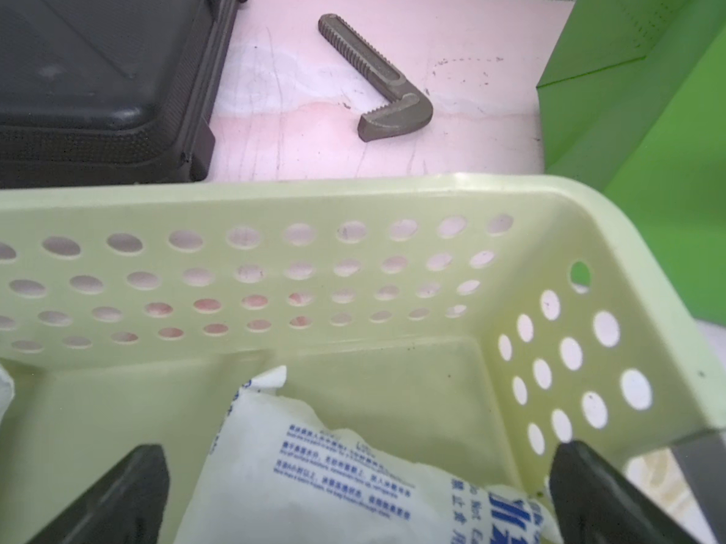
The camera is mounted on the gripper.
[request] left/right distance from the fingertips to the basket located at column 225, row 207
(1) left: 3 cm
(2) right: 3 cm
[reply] 1
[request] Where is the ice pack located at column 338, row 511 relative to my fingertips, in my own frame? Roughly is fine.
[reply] left: 1 cm, down: 2 cm, forward: 0 cm
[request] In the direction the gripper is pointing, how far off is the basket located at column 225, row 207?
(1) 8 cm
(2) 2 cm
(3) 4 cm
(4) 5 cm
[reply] 3
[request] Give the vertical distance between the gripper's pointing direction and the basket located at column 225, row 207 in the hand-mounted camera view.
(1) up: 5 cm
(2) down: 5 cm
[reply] 1
